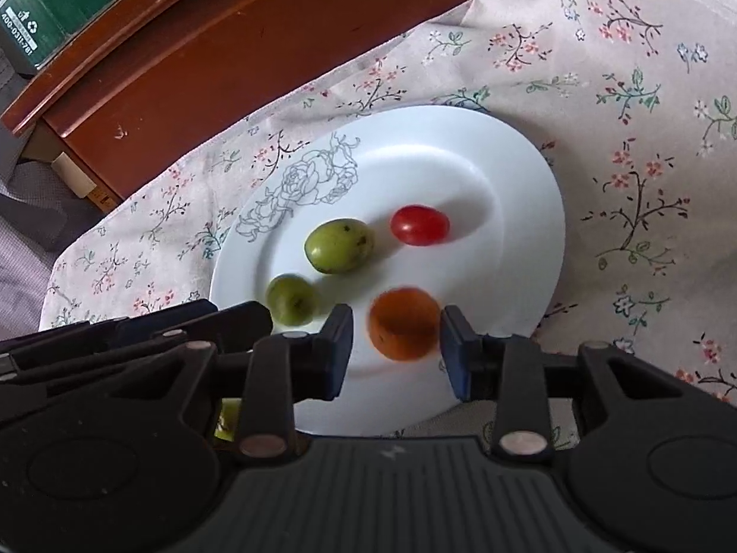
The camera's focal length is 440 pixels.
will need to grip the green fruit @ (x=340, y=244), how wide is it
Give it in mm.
Something like 37 millimetres.
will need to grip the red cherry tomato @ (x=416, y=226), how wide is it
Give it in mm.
Something like 20 millimetres.
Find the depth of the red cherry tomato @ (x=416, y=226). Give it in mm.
That's 218 millimetres.
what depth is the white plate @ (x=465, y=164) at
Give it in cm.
Somewhere near 24.8 centimetres.
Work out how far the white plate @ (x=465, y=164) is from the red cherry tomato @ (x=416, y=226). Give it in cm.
Just about 5.5 centimetres.
